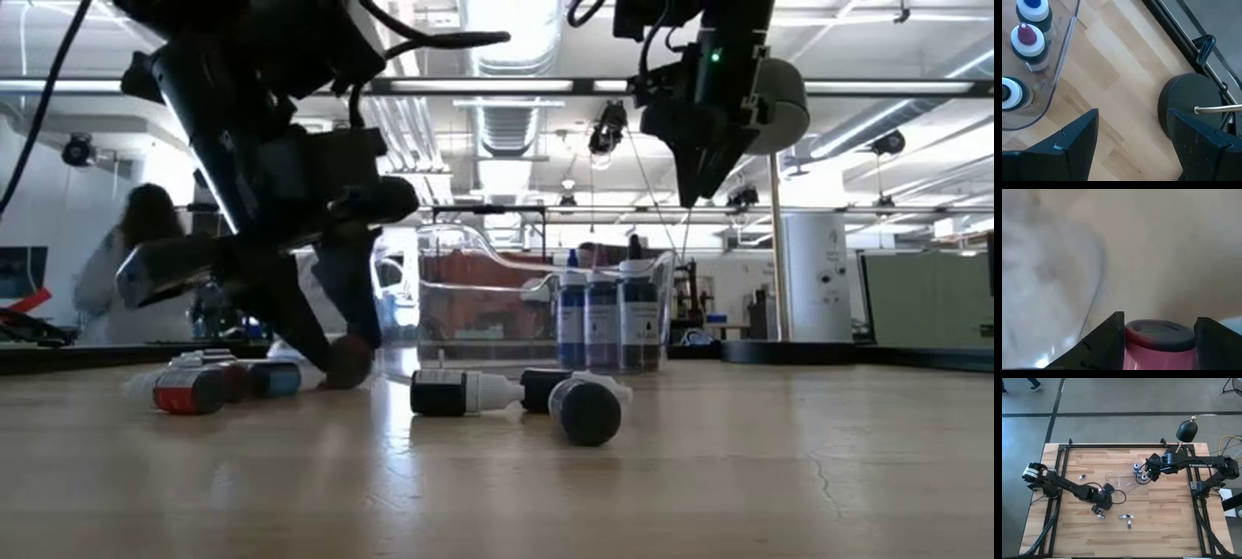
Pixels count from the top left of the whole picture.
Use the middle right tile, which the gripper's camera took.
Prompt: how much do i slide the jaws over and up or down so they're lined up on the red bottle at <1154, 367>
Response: Left 0.005 metres, down 0.009 metres

